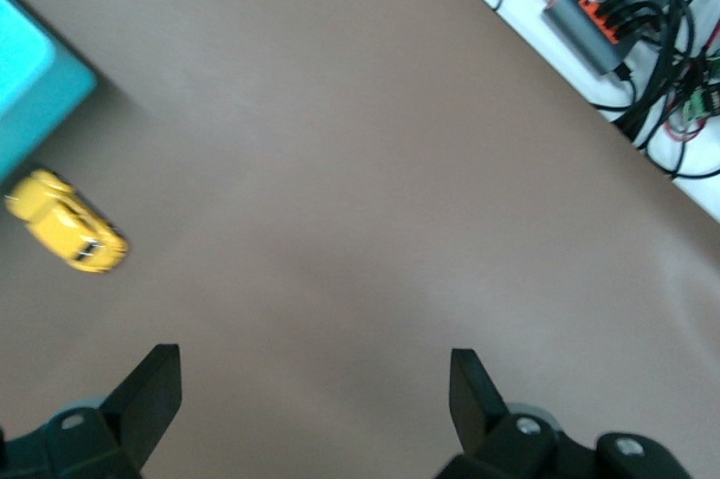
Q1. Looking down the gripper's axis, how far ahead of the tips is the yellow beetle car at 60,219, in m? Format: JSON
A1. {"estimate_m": 0.240}

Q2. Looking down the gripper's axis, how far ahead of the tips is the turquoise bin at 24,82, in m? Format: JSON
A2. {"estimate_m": 0.175}

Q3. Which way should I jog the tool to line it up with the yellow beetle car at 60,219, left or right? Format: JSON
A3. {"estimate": "left"}

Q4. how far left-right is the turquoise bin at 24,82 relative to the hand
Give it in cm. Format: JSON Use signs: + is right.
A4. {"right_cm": -22.1}

